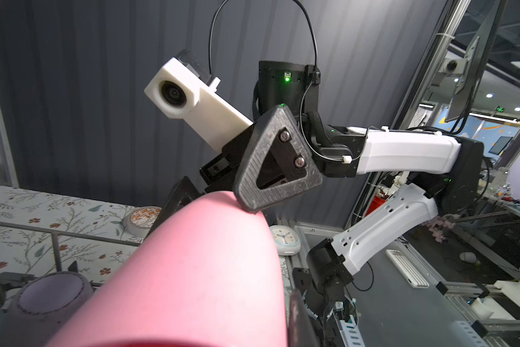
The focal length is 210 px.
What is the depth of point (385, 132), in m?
0.31
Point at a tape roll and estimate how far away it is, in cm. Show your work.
Position in the image: (138, 221)
Edge pixels: (131, 233), (147, 206)
Span in the image = sqrt((147 - 131)^2 + (233 - 206)^2) = 31 px
Actual span: about 8.2 cm
Distance from the camera = focal length * actual span / span in the image = 210 * 8.2 / 31 = 55.5 cm
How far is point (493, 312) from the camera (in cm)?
62.6
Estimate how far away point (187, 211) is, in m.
0.09
